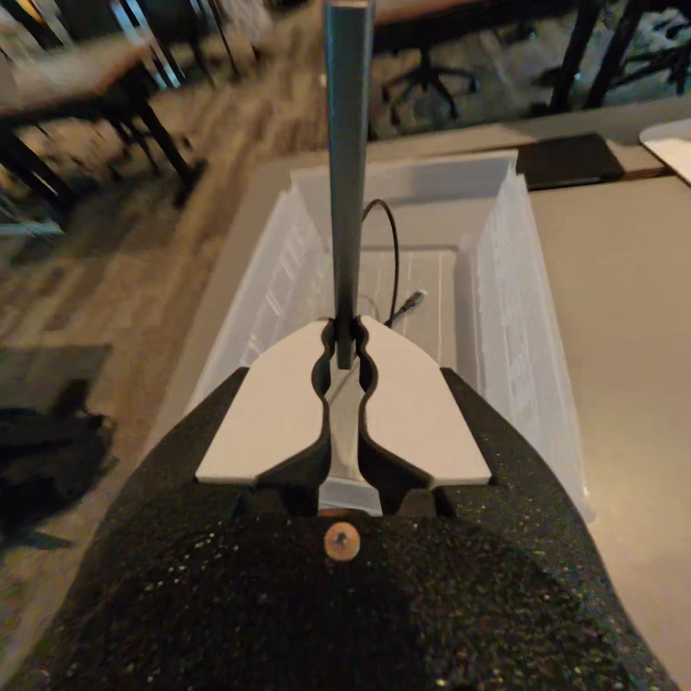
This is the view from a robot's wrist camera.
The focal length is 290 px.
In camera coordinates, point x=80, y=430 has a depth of 112.5 cm.
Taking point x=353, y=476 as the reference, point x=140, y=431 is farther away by 93.5 cm.
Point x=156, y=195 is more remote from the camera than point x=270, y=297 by 187.4 cm.
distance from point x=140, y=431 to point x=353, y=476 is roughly 128.0 cm
